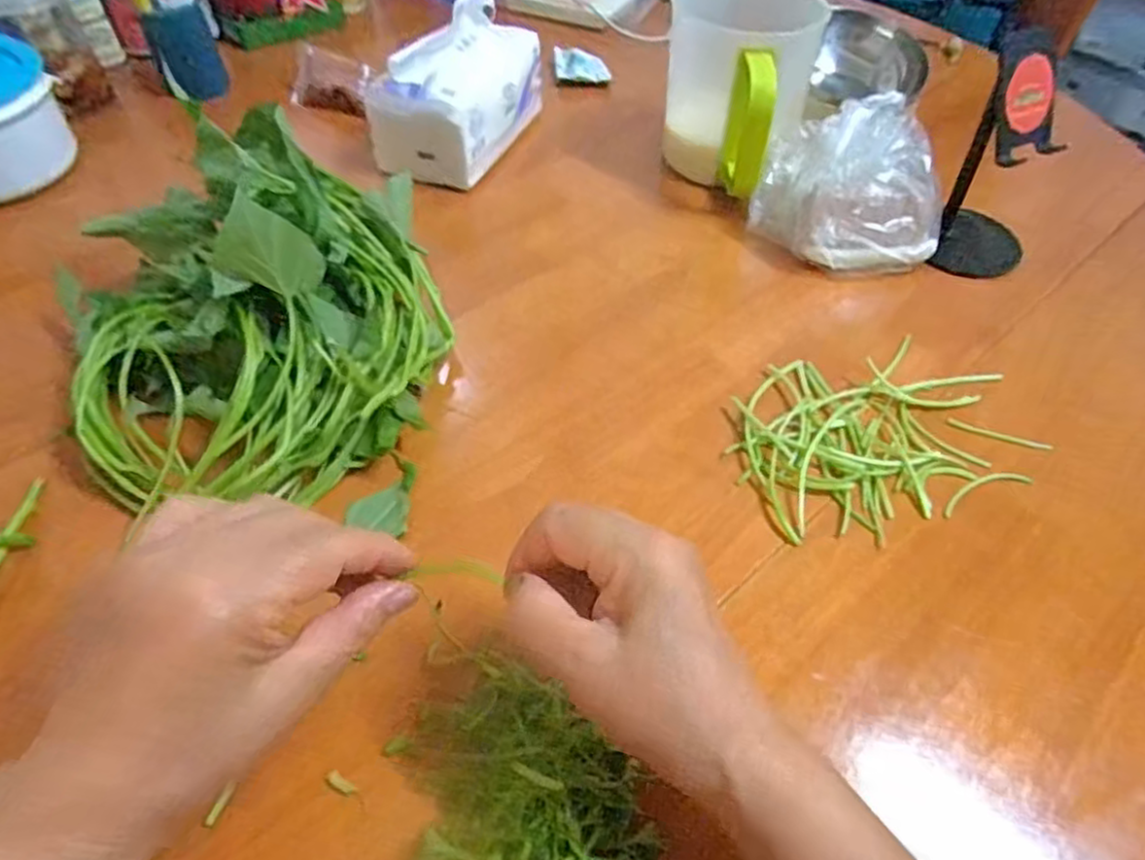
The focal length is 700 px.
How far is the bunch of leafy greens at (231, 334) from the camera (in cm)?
41.1
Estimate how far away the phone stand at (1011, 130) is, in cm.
54.4
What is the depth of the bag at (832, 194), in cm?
55.5
